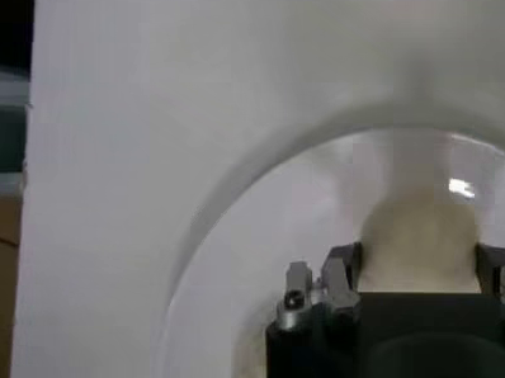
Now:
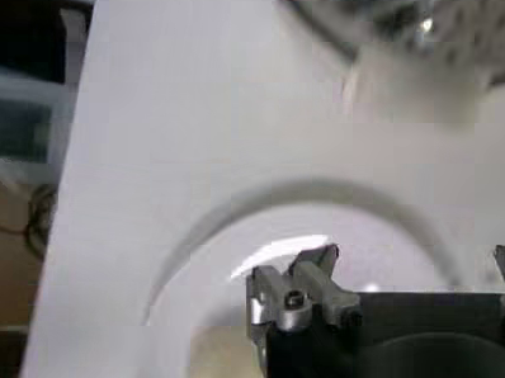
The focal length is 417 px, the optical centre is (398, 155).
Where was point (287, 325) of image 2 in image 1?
on the gripper
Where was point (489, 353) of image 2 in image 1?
on the gripper
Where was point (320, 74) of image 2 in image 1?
out of view
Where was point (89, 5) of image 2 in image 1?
out of view
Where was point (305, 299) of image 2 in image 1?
on the gripper
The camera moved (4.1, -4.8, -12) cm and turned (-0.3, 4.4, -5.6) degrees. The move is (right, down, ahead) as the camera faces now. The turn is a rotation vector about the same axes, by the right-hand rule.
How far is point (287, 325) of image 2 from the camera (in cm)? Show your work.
Match in image 1: it moves with the camera, so can't triangulate
Depth ~ 14.3 cm
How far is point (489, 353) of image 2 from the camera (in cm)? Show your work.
Match in image 1: it moves with the camera, so can't triangulate
Depth ~ 13.3 cm
